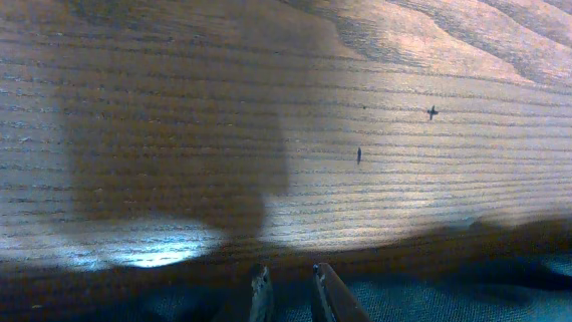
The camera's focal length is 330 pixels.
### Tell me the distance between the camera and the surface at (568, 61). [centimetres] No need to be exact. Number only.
16

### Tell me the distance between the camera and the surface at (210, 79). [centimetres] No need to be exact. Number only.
10

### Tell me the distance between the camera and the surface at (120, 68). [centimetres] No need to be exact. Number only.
9

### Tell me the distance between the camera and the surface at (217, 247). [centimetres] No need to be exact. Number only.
11

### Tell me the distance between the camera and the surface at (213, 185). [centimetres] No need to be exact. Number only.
11

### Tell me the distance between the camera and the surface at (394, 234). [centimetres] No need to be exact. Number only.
14

